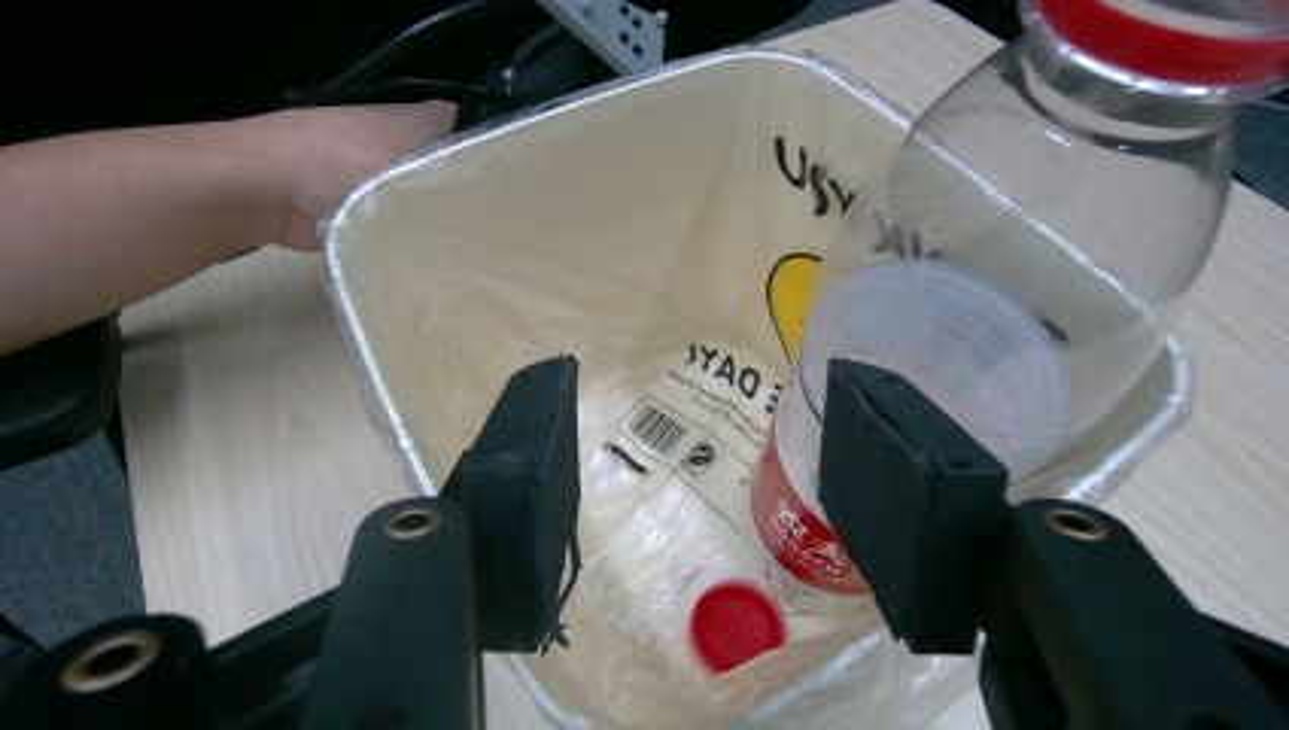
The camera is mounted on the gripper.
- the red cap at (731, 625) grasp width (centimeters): 3
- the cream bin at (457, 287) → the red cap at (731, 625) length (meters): 0.15
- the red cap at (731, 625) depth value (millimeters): 238
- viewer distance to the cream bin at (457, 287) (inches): 8
